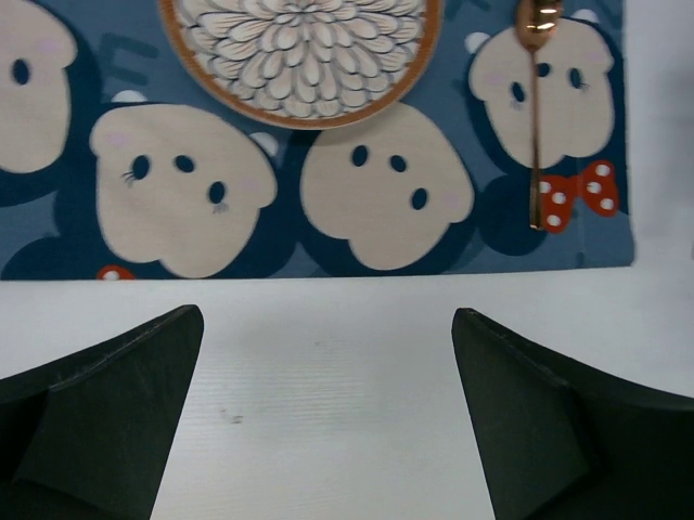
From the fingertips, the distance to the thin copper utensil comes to 34.4 centimetres.
